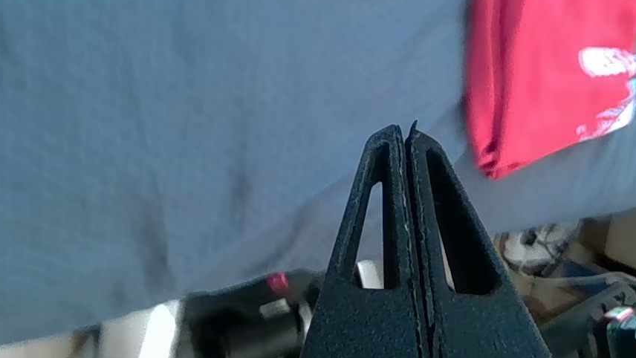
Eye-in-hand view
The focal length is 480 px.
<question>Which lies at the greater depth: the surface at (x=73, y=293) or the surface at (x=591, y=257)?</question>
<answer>the surface at (x=591, y=257)</answer>
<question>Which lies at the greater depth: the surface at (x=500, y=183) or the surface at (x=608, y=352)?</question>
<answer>the surface at (x=608, y=352)</answer>
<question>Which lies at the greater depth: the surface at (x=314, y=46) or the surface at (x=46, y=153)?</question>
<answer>the surface at (x=314, y=46)</answer>
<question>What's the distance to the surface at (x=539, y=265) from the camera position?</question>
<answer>about 142.3 cm</answer>
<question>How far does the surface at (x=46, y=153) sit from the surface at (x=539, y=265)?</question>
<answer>about 147.5 cm</answer>
